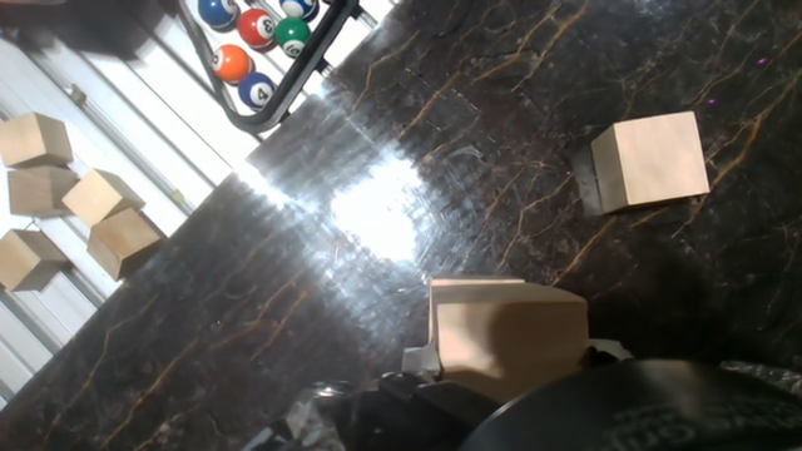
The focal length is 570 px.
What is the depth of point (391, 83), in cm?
39.8
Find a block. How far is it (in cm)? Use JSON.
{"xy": [647, 149], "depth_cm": 34.0}
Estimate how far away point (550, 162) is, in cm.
39.1
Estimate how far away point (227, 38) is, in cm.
40.5
